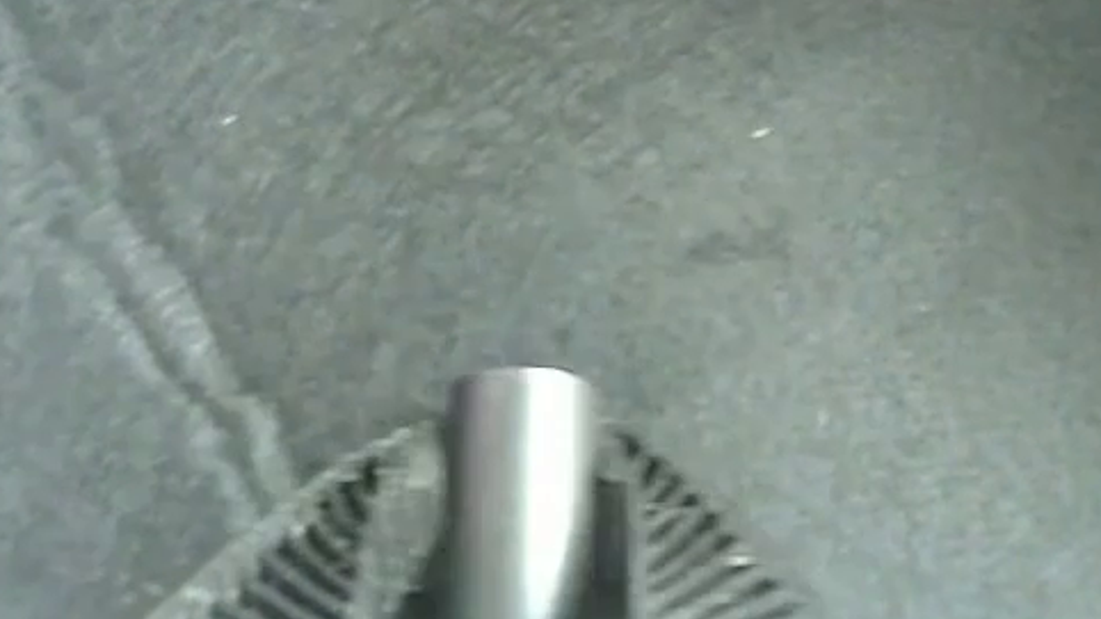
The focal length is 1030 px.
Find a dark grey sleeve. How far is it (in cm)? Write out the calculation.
Pixel: (519, 563)
Endpoints: (447, 535), (589, 537)
Apparent size = √((589 - 447)² + (537 - 535)²) = 142 px
True size ≈ 1.5 cm
Distance = focal length × true size / apparent size = 1030 × 1.5 / 142 = 10.9 cm
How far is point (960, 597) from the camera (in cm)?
11.8
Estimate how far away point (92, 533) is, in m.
0.112
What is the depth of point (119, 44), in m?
0.134
